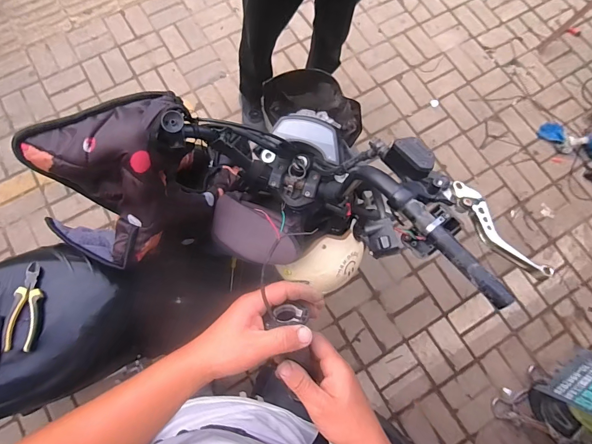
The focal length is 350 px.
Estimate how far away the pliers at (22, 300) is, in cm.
62.6
